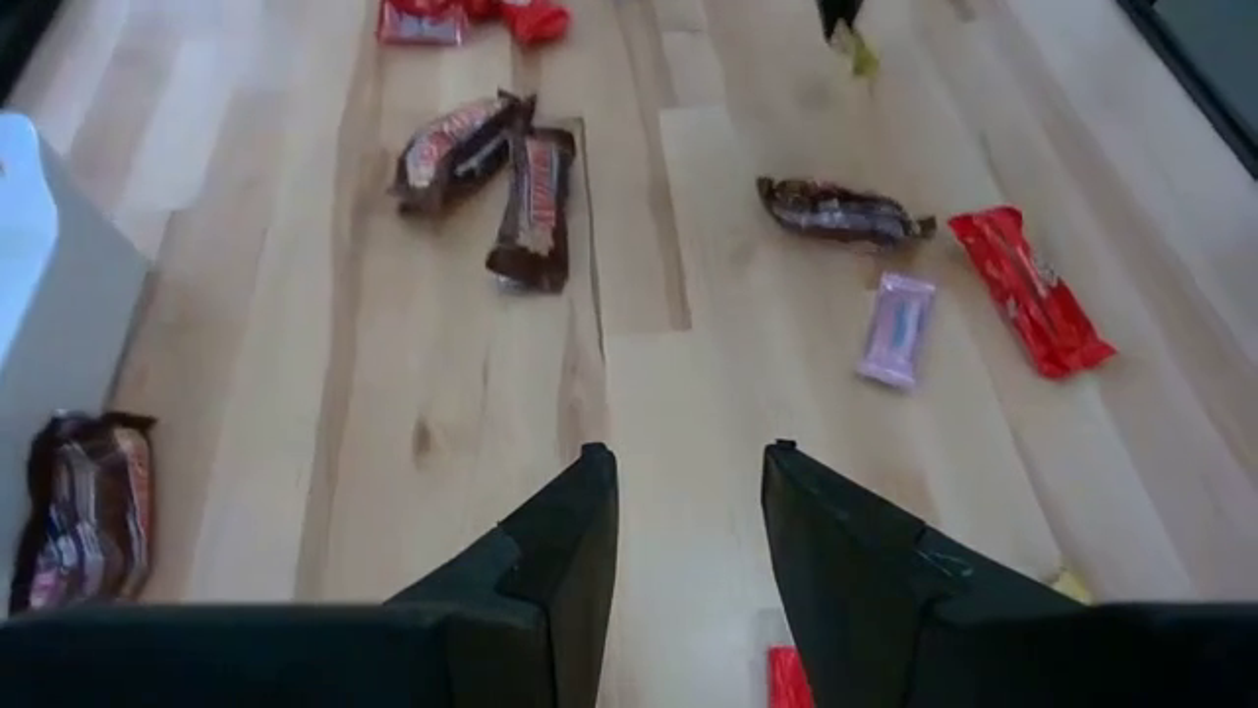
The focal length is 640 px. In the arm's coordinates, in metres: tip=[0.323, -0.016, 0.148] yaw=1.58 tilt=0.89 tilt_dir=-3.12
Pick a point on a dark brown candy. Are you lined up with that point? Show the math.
Dark brown candy: at (525, 258)
Where the gripper would land if lowered straight down: (670, 620)
Gap right in the picture ≈ -0.065 m
Gap up in the picture ≈ 0.160 m
Picture right, in the arm's axes = (cos(yaw), sin(yaw)) = (cos(1.58), sin(1.58)) = (-0.009, 1.000)
Picture up, in the arm's axes = (-sin(yaw), cos(yaw)) = (-1.000, -0.009)
Move = gap right × picture right + gap up × picture up = -0.065 × (-0.009, 1.000) + 0.160 × (-1.000, -0.009) = (-0.159, -0.066) m
Goal = tip + move = (0.323, -0.016) + (-0.159, -0.066) = (0.164, -0.082) m
Length of the move = √((-0.159)² + (-0.066)²) = 0.172 m
Lined up (within 0.02 m)? 0.172 ≥ 0.02, so no
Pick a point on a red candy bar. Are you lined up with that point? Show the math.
Red candy bar: at (1046, 315)
Where the gripper would land if lowered straight down: (670, 620)
Gap right in the picture ≈ 0.175 m
Gap up in the picture ≈ 0.126 m
Picture right, in the arm's axes = (cos(yaw), sin(yaw)) = (cos(1.58), sin(1.58)) = (-0.009, 1.000)
Picture up, in the arm's axes = (-sin(yaw), cos(yaw)) = (-1.000, -0.009)
Move = gap right × picture right + gap up × picture up = 0.175 × (-0.009, 1.000) + 0.126 × (-1.000, -0.009) = (-0.128, 0.174) m
Goal = tip + move = (0.323, -0.016) + (-0.128, 0.174) = (0.195, 0.158) m
Length of the move = √((-0.128)² + 0.174²) = 0.216 m
Lined up (within 0.02 m)? 0.216 ≥ 0.02, so no
